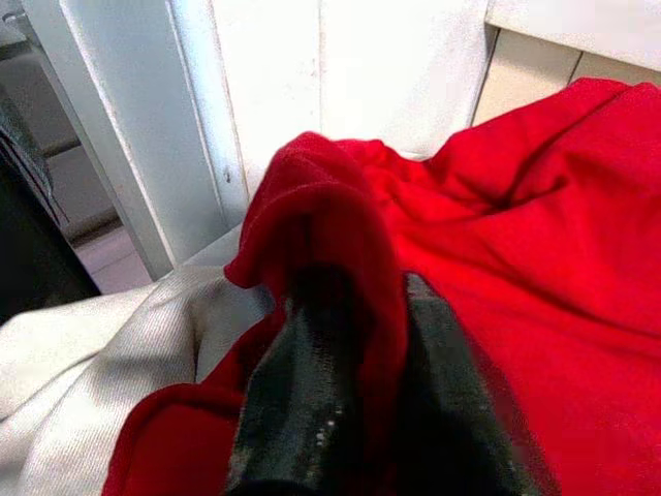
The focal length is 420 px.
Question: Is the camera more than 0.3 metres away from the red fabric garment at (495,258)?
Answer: no

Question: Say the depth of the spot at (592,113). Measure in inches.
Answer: About 4.8 inches.

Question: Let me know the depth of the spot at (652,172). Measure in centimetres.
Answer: About 10.7 centimetres from the camera.

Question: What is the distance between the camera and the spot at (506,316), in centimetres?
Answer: Estimated at 10.7 centimetres.

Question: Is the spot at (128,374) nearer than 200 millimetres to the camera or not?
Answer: yes

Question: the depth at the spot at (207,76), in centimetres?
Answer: Approximately 17.8 centimetres.

